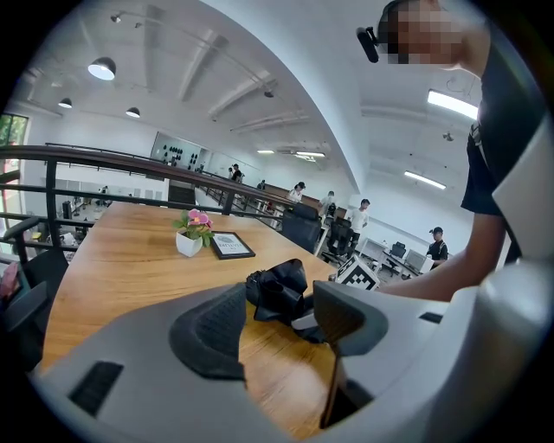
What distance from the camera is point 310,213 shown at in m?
1.540

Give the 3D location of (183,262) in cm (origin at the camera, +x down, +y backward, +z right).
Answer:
(12.7, -32.6, -27.3)

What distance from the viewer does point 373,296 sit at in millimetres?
50

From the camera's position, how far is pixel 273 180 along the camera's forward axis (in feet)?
17.724

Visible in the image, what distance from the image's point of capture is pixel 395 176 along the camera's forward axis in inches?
141.36

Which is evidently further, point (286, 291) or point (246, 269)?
point (246, 269)

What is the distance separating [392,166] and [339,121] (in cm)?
332.3

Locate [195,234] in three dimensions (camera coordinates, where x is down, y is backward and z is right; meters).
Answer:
(0.042, -0.338, -0.235)

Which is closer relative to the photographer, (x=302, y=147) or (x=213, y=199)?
(x=213, y=199)

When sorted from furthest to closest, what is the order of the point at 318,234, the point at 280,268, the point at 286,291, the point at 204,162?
the point at 204,162, the point at 318,234, the point at 280,268, the point at 286,291

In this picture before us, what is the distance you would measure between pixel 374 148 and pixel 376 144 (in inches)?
9.40

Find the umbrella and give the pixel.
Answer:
(279, 291)

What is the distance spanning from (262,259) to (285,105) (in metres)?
4.209

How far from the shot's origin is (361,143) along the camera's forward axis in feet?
8.701

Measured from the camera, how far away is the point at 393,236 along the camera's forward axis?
3.531 meters

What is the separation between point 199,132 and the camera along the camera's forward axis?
4553 mm

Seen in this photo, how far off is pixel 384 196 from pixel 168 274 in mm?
5446

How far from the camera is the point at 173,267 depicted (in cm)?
28.8
